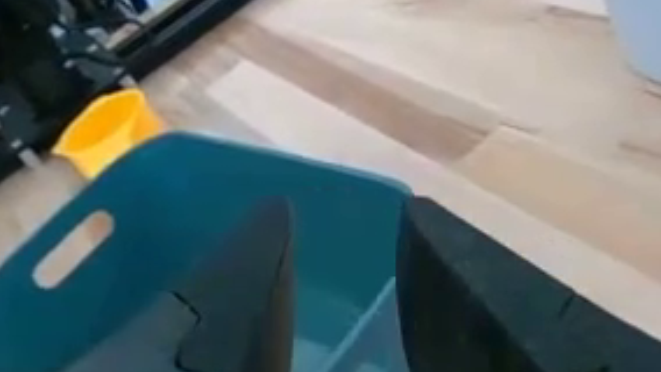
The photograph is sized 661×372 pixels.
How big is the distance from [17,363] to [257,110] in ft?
0.823

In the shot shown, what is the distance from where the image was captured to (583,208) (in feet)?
1.105

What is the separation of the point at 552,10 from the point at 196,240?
9.98 inches

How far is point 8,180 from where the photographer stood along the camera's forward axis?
0.655 meters

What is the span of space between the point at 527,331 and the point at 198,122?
0.520m

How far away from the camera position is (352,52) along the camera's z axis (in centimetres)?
54.3

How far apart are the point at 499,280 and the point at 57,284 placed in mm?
330

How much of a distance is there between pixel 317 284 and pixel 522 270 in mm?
279

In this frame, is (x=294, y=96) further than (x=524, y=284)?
Yes

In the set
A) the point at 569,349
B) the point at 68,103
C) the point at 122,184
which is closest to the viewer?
the point at 569,349

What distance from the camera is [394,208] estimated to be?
0.895ft

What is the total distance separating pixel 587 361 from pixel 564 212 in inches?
11.24

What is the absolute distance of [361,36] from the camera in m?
0.556

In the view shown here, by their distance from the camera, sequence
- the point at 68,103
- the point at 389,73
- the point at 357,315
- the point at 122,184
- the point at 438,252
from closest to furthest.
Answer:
the point at 438,252, the point at 357,315, the point at 122,184, the point at 389,73, the point at 68,103

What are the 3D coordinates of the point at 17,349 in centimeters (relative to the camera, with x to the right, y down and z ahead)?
(-14.8, 7.7, 35.5)

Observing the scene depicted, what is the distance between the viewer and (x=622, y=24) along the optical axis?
0.368 m

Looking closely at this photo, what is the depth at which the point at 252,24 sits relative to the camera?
66.9 cm

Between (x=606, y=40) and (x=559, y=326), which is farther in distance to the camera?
(x=606, y=40)

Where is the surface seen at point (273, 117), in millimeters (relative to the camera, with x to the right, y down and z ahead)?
(-40, -48, 521)

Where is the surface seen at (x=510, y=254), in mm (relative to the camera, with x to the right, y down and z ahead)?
(20, 7, 88)

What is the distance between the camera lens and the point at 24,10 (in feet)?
2.072

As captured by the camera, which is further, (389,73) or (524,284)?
(389,73)

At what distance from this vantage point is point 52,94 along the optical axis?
665 millimetres
